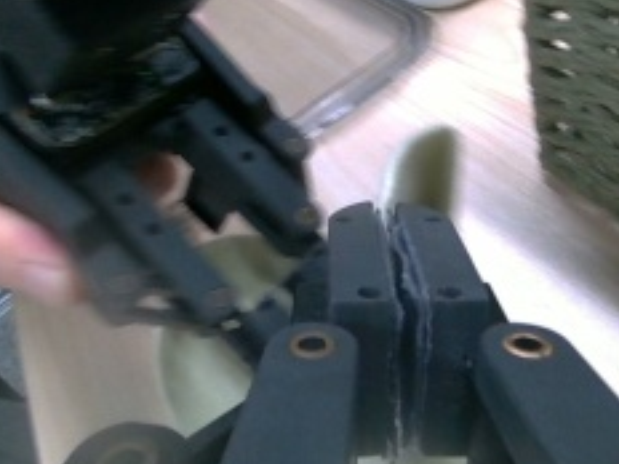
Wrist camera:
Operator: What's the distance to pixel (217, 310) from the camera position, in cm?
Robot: 14.2 centimetres or so.
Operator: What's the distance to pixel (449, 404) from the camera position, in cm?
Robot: 7.7 centimetres or so.
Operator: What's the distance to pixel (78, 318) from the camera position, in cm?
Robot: 24.4 centimetres or so.
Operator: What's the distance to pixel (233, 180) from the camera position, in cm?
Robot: 16.2 centimetres or so.
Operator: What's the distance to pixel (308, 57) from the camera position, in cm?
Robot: 29.3 centimetres or so.
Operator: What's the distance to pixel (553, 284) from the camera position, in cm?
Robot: 17.2 centimetres or so.
